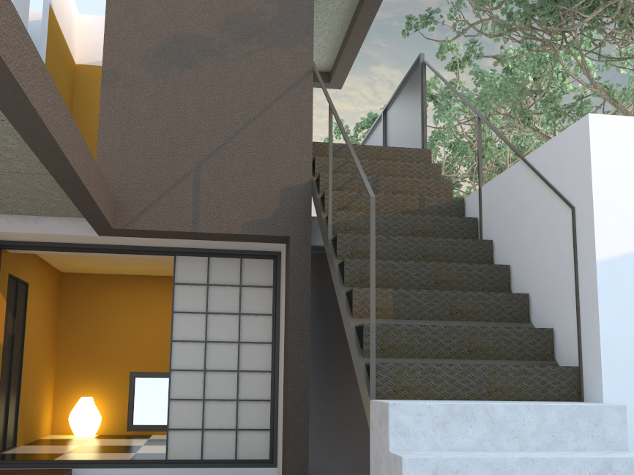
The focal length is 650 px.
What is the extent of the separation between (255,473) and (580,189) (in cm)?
361

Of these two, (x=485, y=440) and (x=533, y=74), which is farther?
(x=533, y=74)

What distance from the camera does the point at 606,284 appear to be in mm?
3337

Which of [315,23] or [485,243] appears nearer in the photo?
[485,243]

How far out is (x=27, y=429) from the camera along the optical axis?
6.81 meters

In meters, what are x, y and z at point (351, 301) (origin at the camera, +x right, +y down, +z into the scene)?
(0.21, 0.40, 4.02)

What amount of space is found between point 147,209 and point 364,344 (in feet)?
8.08

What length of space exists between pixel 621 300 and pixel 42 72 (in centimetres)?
301

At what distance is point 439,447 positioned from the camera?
9.38ft

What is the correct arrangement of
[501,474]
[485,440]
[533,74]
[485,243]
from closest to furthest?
[501,474], [485,440], [485,243], [533,74]

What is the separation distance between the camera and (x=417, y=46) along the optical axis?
18985 mm

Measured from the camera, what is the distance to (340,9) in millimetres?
7945

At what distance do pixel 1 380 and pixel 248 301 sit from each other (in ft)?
8.18

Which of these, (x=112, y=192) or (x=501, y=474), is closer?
(x=501, y=474)

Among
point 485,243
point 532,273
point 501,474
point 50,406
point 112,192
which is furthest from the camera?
point 50,406

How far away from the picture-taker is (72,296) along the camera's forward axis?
8249 mm

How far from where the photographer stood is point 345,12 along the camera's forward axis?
8.01 meters

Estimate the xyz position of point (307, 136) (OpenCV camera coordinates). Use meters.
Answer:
(-0.08, -0.85, 5.52)

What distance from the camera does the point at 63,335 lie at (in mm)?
8128

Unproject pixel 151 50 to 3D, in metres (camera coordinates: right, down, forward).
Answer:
(-1.38, -1.55, 5.45)

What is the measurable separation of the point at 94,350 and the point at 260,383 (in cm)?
333

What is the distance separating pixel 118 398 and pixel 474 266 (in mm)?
5560

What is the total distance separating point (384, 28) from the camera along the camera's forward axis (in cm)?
1919
